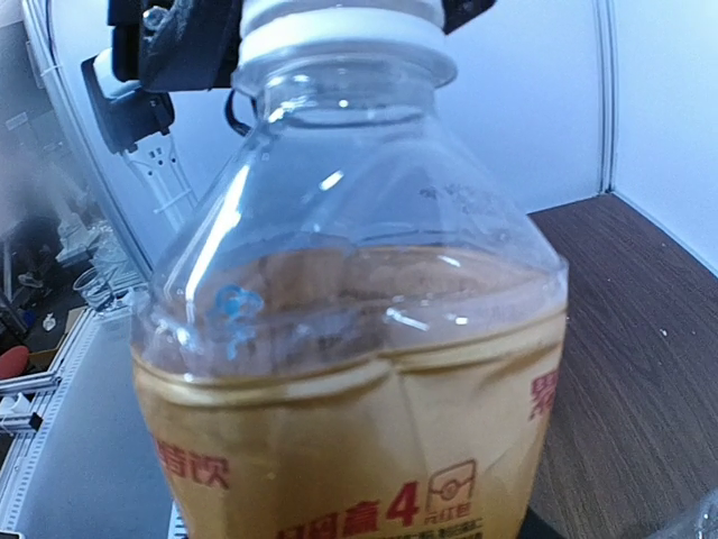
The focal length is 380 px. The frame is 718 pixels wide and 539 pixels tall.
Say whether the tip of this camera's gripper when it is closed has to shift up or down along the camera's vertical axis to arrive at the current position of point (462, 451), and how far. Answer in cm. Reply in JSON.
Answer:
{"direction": "up", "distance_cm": 2.7}

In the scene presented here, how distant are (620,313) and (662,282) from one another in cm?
11.2

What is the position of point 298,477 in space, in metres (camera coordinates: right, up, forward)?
(-0.009, -0.030, 0.049)

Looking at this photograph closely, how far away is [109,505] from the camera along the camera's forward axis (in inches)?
14.04

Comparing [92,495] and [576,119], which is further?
[576,119]

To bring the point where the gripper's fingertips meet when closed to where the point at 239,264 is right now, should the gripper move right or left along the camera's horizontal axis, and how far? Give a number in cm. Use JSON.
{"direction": "left", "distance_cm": 2.0}

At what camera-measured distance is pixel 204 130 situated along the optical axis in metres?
0.58

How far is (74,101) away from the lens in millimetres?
500

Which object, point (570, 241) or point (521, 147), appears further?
point (521, 147)

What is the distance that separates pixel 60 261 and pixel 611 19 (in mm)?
1680

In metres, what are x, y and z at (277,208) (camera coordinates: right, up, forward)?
(-0.014, 0.009, 0.058)

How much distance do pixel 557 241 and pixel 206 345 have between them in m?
0.66

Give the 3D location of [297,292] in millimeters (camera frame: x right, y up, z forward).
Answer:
(-9, -4, 54)

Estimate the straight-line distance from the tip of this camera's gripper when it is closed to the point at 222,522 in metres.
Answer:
0.05

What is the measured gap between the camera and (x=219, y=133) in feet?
1.91

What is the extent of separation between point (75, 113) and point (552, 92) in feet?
2.90

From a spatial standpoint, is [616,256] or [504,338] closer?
[504,338]

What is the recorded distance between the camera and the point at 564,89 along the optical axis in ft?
1.99

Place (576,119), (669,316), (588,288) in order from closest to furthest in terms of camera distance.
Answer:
1. (669,316)
2. (588,288)
3. (576,119)

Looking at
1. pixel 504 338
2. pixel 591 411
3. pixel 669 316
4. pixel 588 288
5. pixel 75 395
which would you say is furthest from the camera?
pixel 75 395

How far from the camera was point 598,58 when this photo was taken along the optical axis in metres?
0.58

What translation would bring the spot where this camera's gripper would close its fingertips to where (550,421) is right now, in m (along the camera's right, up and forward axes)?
(0.199, -0.112, 0.263)

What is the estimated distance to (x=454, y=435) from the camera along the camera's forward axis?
52 mm

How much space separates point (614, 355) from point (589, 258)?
0.20 meters

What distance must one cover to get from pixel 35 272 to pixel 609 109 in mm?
4033

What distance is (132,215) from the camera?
0.64 meters

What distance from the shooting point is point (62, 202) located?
39.77 inches
